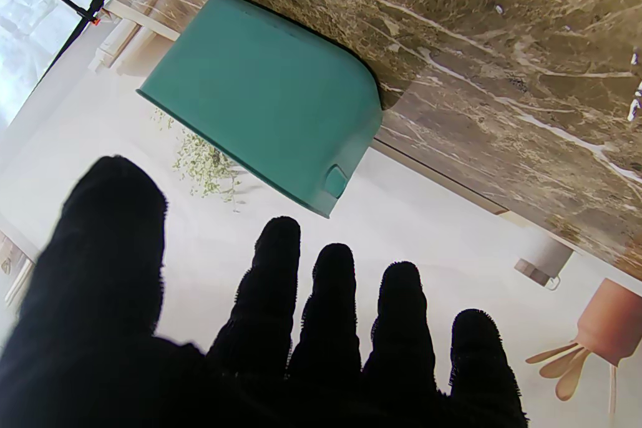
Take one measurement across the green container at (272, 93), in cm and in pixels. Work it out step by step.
Actual span ≈ 14.5 cm
Opposite edges: (230, 157), (314, 34)
Apparent span = √((314 - 230)² + (157 - 34)²) = 149 px
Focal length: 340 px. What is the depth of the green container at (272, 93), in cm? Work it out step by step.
Depth = focal length × actual span / apparent span = 340 × 14.5 / 149 = 33.1 cm
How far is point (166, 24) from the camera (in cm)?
71.5
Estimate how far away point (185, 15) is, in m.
0.555
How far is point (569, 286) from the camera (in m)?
0.499
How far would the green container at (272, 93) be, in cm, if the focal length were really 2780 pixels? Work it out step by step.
Depth = focal length × actual span / apparent span = 2780 × 14.5 / 149 = 270.5 cm
